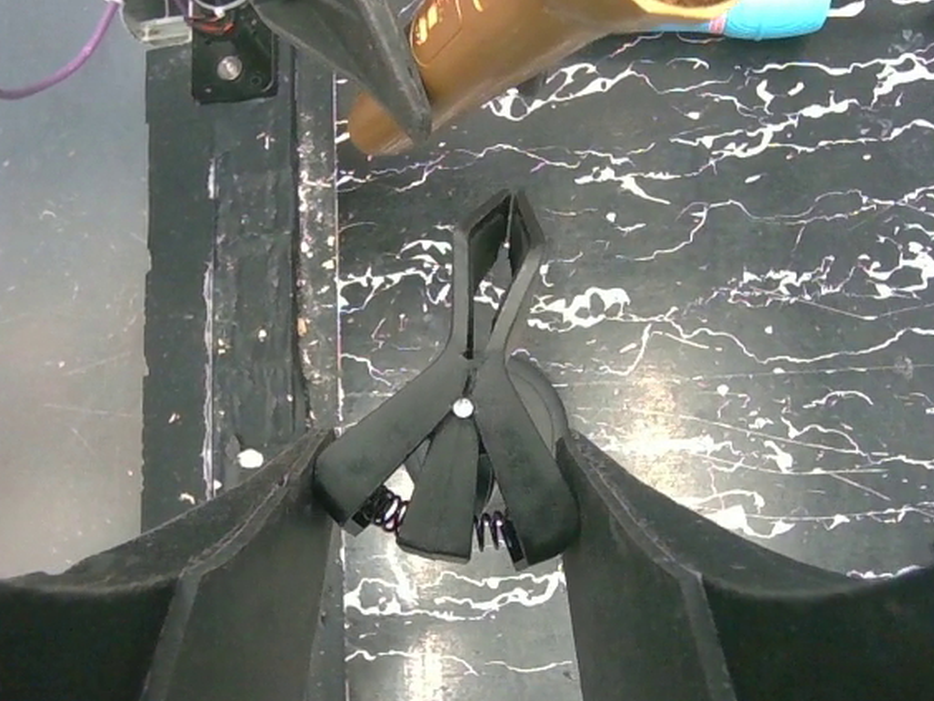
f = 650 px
Does the extended centerline of the gripper come within 0.03 m of the black clip at 464,411?
Yes
Which side of the fingers is the gold-bronze microphone at 502,19 on, and how far over? Give it in meters. Count right as positive.
0.012
Tell me the sideways offset of the light blue microphone at 792,5 relative to the end effector. Give it in meters. Count right as positive.
0.215
